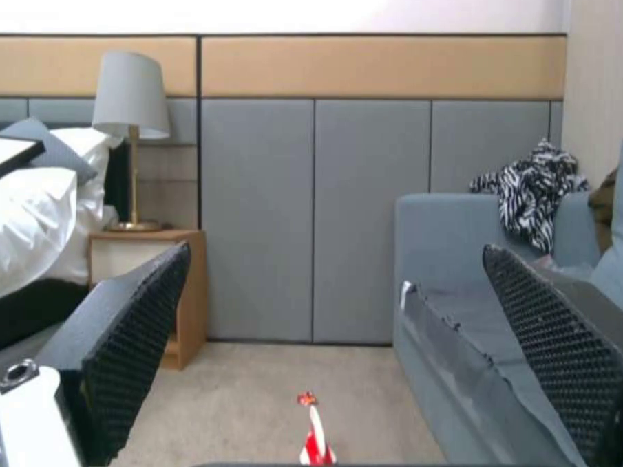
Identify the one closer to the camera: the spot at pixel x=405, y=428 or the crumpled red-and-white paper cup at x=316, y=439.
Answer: the crumpled red-and-white paper cup at x=316, y=439
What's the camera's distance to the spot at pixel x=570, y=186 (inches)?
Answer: 49.4 in
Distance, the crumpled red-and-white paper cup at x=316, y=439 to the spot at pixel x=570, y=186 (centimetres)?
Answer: 117.1 cm
